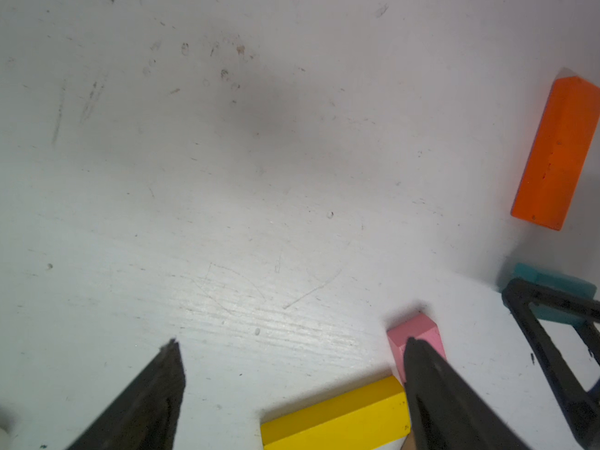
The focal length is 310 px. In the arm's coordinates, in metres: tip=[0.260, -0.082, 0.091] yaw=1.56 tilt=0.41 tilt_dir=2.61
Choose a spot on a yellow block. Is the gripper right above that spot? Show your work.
Yellow block: at (334, 421)
Going straight down, the gripper lands at: (269, 259)
Error right in the image ≈ 0.036 m
Error up in the image ≈ -0.094 m
Image right, in the arm's axes = (cos(yaw), sin(yaw)) = (cos(1.56), sin(1.56)) = (0.011, 1.000)
Image up, in the arm's axes = (-sin(yaw), cos(yaw)) = (-1.000, 0.011)
Move = error right * image right + error up * image up = 0.036 * (0.011, 1.000) + (-0.094) * (-1.000, 0.011) = (0.094, 0.035) m
Target = tip + move = (0.260, -0.082) + (0.094, 0.035) = (0.354, -0.047) m
Length of the move = sqrt(0.094^2 + 0.035^2) = 0.100 m
Lined up (within 0.02 m)? 0.100 >= 0.02, so no
